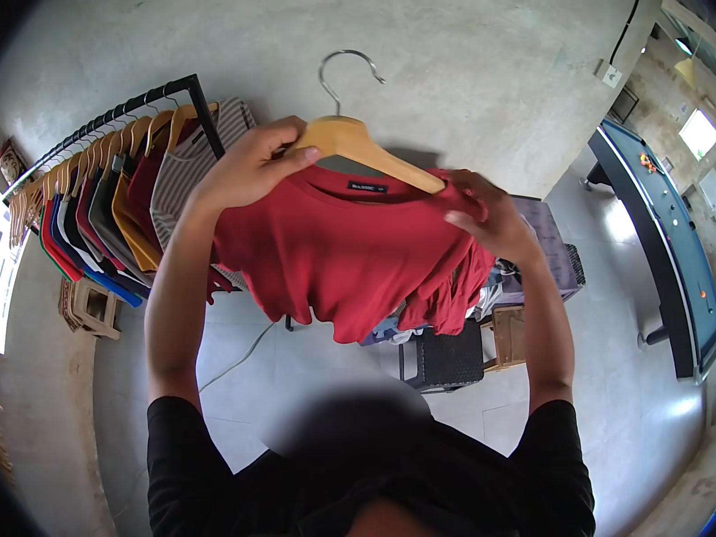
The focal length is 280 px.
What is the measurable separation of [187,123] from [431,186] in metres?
0.640

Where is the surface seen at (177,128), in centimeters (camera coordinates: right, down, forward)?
(-44.0, -33.4, 49.5)

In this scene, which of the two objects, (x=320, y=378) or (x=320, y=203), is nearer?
(x=320, y=203)

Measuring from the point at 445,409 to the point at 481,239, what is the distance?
1.364 metres

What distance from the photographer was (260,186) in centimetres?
24.3

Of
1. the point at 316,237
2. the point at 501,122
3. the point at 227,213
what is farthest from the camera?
the point at 501,122

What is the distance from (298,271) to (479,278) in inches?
23.96

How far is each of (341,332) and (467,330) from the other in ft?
1.891

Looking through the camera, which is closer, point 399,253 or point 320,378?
point 399,253

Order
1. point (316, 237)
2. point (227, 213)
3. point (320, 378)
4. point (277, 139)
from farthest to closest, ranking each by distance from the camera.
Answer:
point (320, 378) → point (316, 237) → point (227, 213) → point (277, 139)

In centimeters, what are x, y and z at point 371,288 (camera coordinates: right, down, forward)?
(2.8, 4.2, 58.9)

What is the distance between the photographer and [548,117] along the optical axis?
746 millimetres

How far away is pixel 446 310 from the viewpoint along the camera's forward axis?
764 mm

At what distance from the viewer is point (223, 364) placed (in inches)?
52.93

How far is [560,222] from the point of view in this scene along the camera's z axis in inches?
74.22

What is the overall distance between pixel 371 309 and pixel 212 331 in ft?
3.928

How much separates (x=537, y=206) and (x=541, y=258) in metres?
1.114

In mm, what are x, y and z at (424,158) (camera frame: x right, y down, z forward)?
(260, -440, 1014)

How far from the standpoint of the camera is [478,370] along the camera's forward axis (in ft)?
3.315

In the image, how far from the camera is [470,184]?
31.2 centimetres

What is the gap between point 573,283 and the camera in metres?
0.969

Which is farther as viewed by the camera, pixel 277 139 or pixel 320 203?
pixel 320 203

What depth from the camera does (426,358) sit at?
1037 mm
